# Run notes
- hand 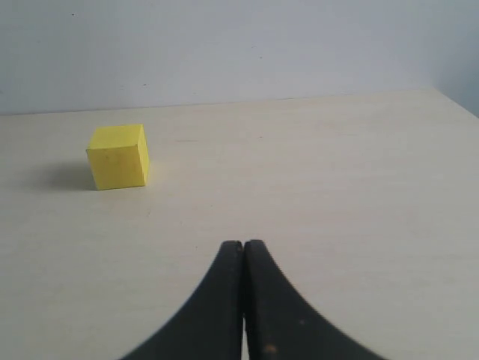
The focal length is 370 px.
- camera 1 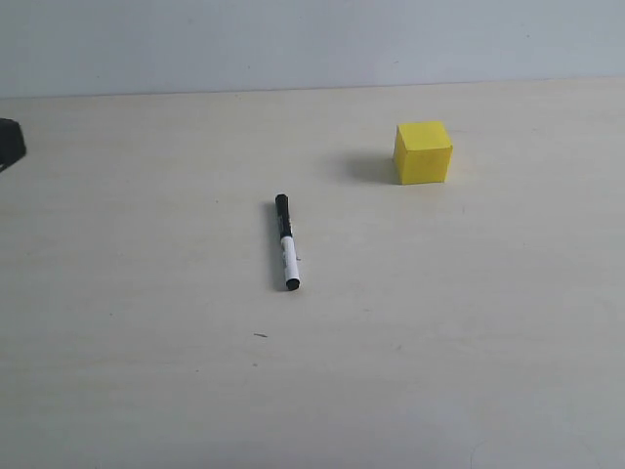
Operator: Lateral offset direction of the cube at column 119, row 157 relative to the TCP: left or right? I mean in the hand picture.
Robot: Left.
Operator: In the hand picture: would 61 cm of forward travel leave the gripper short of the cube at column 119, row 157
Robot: No.
